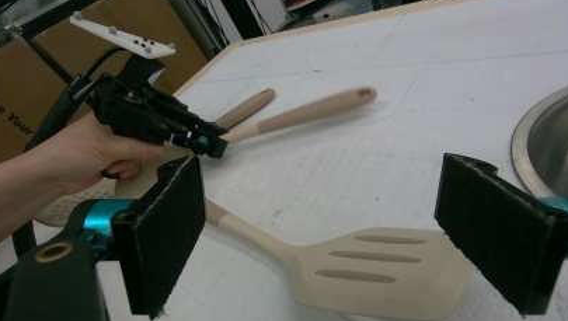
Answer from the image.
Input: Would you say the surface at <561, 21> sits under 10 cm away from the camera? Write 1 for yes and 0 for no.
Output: 0
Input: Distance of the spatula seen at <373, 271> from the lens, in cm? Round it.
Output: 16
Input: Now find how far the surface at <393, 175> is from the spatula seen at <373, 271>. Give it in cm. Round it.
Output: 9
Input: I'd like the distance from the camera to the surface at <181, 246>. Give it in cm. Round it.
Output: 8
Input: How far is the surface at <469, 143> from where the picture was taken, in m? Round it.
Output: 0.22
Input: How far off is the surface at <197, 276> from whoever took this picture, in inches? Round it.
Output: 10
